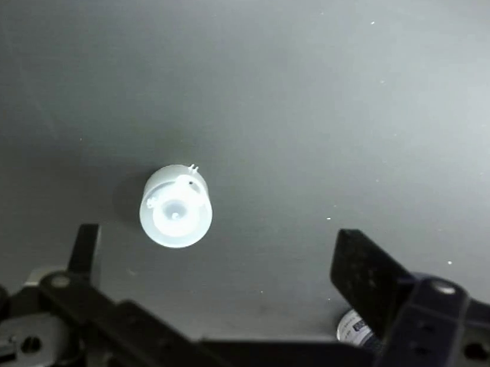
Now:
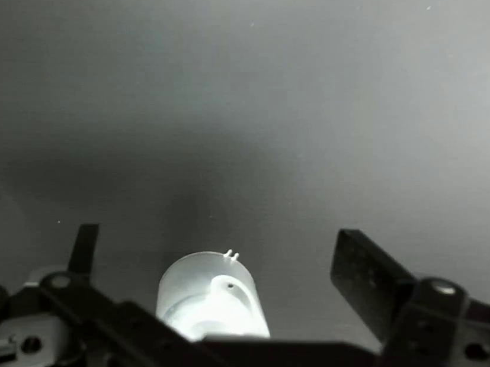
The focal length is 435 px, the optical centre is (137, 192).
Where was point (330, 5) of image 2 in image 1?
[263, 7]
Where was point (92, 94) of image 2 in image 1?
[110, 53]
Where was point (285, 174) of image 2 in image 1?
[231, 115]
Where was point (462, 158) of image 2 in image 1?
[341, 111]
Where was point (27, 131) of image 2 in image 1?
[64, 75]
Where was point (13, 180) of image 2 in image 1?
[52, 109]
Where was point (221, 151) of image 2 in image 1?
[191, 97]
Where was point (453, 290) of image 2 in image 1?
on the gripper
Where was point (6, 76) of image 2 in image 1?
[53, 37]
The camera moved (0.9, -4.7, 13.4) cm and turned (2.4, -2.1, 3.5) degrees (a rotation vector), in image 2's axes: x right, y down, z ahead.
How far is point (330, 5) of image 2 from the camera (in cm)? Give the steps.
Match in image 1: (263, 7)
Lens distortion: small
Without the rotation = (263, 7) rotated by (-2.4, 2.1, -3.5) degrees = (267, 19)
Shift in x = 267 − 330 = -63 px
Pixels from centre = 267 − 137 = 130 px
Depth = (focal length × move right − pixels from centre × move ahead) / shift = (435 × 0.9 − 130 × 13.4) / (-63) = (391.5 − 1742) / (-63) = -1350.5 / (-63) = 21.4 cm
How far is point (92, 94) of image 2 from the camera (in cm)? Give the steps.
Match in image 1: (110, 53)
Lens distortion: small
Without the rotation = (110, 53) rotated by (-2.4, 2.1, -3.5) degrees = (118, 74)
Shift in x = 118 − 92 = 26 px
Pixels from centre = 118 − 137 = -19 px
Depth = (focal length × move right − pixels from centre × move ahead) / shift = (435 × 0.9 − (-19) × 13.4) / 26 = (391.5 − (-254.6)) / 26 = 646.1 / 26 = 24.9 cm
